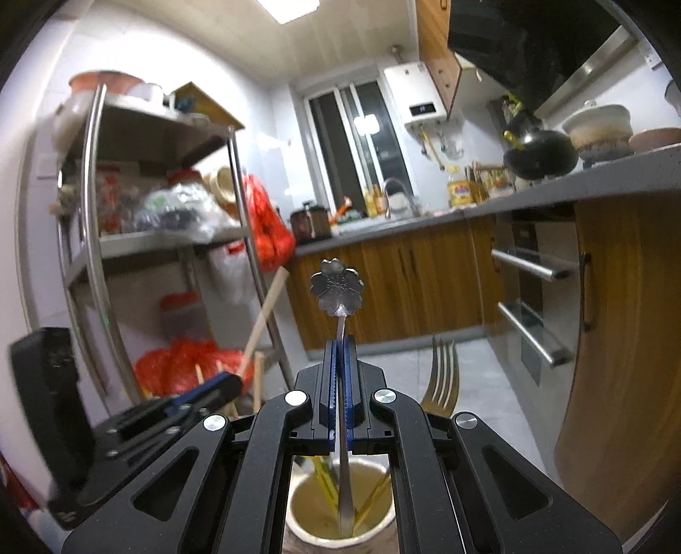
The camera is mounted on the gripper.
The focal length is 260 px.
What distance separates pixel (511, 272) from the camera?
79.4cm
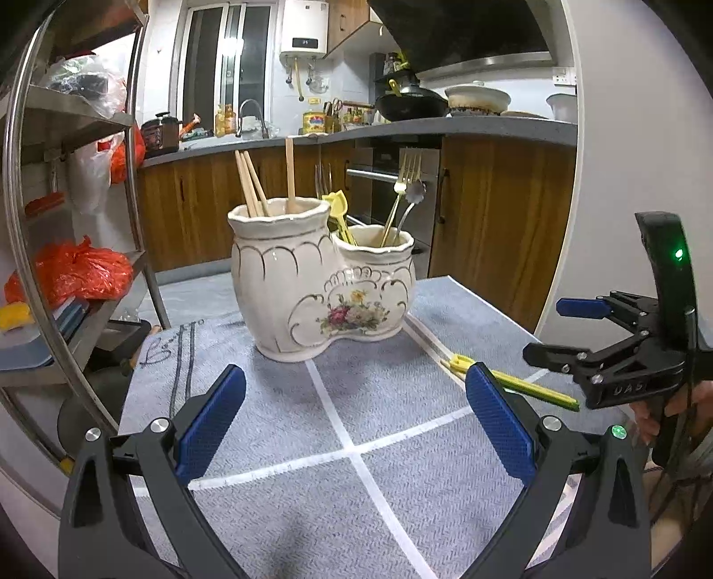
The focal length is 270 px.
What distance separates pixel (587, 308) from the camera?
18.3cm
